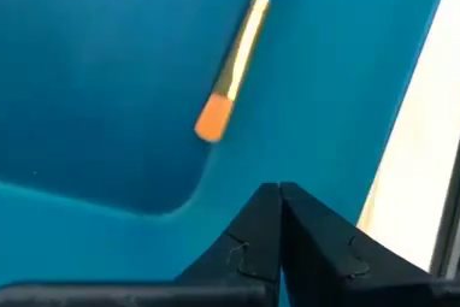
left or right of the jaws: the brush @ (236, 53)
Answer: Left.
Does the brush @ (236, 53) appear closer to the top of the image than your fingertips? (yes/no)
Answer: Yes.
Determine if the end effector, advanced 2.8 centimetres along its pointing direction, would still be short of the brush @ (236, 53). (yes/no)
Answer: Yes.
